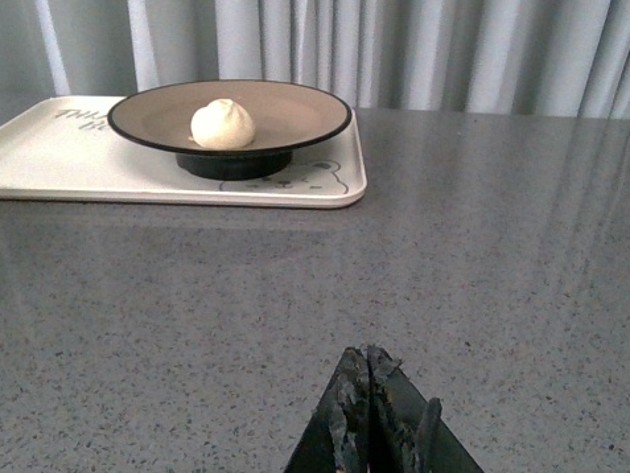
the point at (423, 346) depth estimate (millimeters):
297
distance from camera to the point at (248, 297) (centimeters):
33.4
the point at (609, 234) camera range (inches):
16.5
